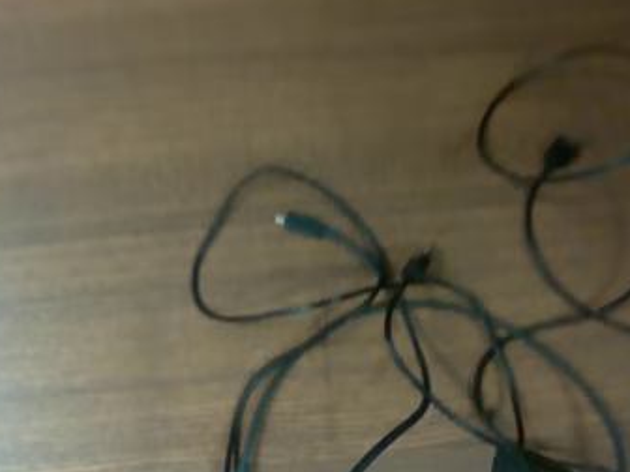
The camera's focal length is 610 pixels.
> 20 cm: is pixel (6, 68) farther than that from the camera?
Yep.
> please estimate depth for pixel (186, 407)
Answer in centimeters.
~35.2 cm.
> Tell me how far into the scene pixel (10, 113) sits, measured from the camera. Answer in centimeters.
~40.9 cm.
